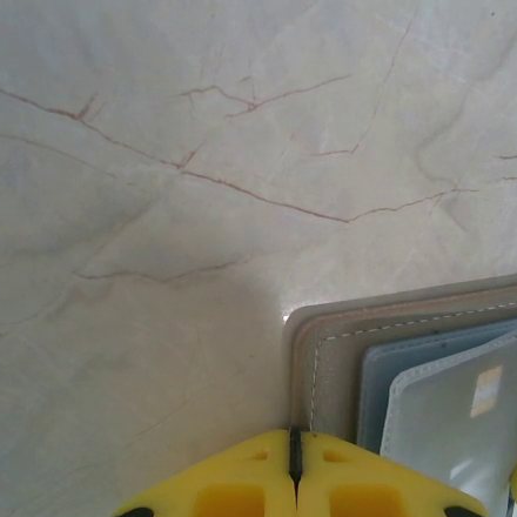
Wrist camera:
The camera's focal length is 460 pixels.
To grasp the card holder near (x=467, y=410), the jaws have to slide right.
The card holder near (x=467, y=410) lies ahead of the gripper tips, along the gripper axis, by 1.1 cm.
